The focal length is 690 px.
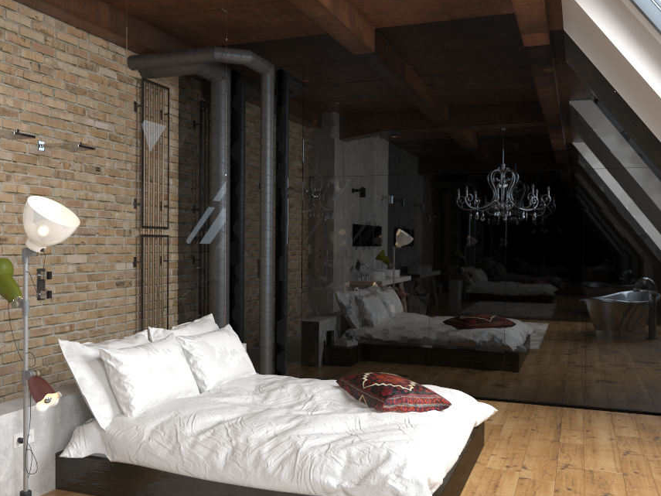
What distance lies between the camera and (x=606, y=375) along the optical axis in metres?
5.76

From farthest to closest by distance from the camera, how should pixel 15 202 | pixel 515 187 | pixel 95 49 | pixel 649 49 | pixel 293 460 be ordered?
pixel 515 187, pixel 649 49, pixel 95 49, pixel 15 202, pixel 293 460

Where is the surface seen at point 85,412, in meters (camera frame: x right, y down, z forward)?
(-1.43, 0.96, 3.94)

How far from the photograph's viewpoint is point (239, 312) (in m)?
6.91

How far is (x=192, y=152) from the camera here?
5.43 meters

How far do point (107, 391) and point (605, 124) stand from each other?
4.42 metres

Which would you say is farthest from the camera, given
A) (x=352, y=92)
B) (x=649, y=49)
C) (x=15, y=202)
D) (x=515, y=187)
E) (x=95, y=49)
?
(x=352, y=92)

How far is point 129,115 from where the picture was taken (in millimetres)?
4656

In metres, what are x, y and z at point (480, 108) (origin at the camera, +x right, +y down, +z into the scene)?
(1.32, -1.22, 6.10)

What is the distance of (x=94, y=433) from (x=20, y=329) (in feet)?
2.33

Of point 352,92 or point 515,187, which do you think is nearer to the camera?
point 515,187

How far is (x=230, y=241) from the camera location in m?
6.94

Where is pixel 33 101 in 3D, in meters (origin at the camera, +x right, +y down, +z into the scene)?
(-1.67, -0.82, 3.82)

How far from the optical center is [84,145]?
423 cm

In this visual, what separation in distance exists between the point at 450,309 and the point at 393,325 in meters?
0.55

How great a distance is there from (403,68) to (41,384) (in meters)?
4.37

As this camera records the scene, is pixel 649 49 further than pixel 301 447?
Yes

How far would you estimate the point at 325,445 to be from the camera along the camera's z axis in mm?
3322

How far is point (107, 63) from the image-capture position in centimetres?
443

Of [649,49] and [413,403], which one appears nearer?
[413,403]

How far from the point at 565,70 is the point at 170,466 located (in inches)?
178

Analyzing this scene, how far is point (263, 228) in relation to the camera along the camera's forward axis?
21.5ft

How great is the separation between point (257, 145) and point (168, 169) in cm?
184
